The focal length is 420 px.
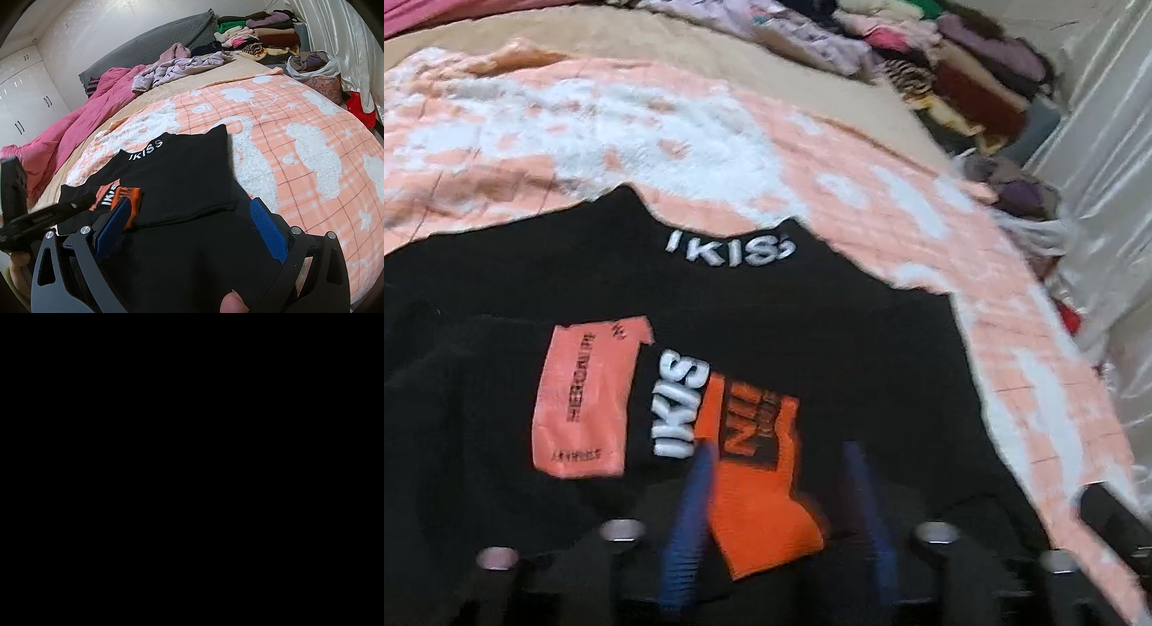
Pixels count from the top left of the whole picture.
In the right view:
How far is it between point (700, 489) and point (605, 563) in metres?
0.035

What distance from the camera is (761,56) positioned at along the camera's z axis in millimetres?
695

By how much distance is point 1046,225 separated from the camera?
1279 mm

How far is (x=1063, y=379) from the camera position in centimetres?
40.9

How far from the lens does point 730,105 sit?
18.17 inches

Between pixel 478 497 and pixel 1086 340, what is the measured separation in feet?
5.482

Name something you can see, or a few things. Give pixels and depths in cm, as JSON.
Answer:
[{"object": "orange cuff", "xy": [761, 503], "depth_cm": 16.8}]

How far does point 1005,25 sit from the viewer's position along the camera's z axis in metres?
1.549

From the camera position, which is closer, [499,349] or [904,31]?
[499,349]

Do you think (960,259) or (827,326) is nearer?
(827,326)

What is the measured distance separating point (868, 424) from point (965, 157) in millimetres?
1530

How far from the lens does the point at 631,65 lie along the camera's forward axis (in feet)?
1.427

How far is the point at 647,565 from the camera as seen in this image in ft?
0.216

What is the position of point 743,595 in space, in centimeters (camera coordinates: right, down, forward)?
(-1.1, 11.3, 14.3)

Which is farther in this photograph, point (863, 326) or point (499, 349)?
point (863, 326)

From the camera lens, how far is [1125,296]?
1.125 metres

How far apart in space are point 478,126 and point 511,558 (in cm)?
34.8

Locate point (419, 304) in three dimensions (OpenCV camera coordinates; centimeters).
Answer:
(-17.0, -0.9, 15.5)
